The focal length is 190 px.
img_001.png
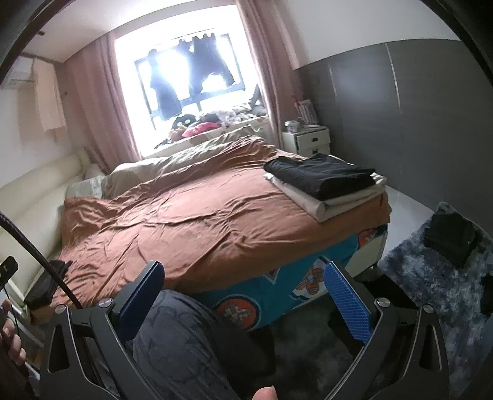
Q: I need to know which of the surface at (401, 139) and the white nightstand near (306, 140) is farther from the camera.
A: The white nightstand near (306, 140)
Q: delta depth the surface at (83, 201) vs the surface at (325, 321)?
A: 511 mm
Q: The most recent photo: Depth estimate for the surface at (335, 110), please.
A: 1580 mm
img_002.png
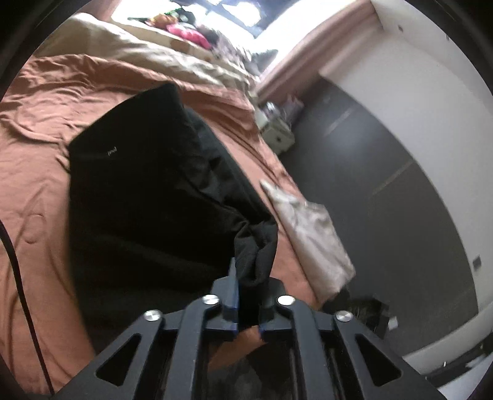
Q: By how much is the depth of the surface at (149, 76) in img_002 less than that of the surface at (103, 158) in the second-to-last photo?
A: 1092 mm
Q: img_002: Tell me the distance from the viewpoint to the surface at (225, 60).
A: 1250 mm
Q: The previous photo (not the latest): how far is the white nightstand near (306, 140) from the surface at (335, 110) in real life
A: 464 mm
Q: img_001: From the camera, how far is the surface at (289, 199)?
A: 621 mm
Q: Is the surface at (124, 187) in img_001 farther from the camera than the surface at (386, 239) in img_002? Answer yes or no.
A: Yes
